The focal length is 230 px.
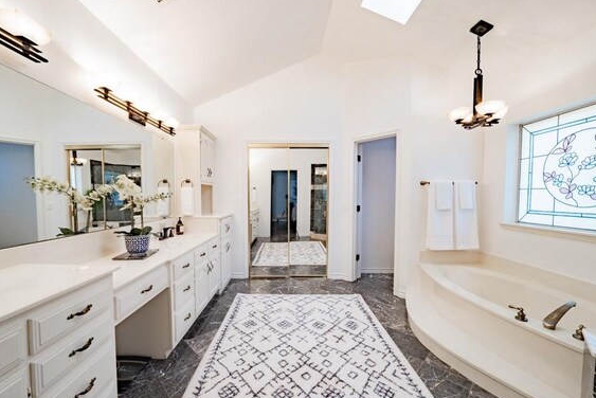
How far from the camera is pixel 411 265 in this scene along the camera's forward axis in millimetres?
2977

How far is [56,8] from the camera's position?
4.64 feet

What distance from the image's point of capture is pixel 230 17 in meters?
2.17

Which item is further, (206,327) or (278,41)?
(278,41)

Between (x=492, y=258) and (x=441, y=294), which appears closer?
(x=441, y=294)

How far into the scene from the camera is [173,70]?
101 inches

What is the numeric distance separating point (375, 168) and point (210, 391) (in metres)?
3.50

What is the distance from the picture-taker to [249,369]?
165 centimetres

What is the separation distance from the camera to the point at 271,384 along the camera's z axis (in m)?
1.53

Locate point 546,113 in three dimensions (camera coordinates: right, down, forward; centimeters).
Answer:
(231, -79, 234)

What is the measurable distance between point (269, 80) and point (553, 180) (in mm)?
3517

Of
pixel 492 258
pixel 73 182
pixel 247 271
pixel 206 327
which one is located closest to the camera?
pixel 73 182

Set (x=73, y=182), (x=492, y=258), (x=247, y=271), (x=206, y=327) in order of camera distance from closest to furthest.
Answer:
(x=73, y=182) < (x=206, y=327) < (x=492, y=258) < (x=247, y=271)

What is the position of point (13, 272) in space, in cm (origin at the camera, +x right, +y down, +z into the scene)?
(-139, 36, 105)

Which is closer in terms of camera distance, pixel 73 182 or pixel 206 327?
pixel 73 182

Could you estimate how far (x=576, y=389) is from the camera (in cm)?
139

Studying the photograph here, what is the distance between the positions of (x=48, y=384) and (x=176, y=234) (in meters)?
1.96

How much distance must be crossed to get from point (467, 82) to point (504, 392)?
3.08 m

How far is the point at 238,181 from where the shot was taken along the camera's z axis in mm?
3527

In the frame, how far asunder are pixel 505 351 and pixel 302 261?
8.73 feet

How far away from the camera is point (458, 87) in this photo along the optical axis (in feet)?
9.86

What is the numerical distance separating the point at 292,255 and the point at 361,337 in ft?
6.63

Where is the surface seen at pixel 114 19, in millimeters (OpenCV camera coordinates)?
(-1439, -1397, 1785)
